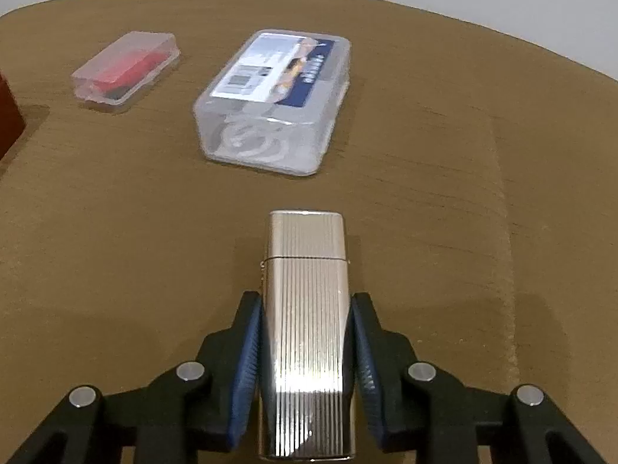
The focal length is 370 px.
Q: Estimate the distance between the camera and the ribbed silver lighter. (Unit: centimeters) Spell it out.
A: ten centimetres
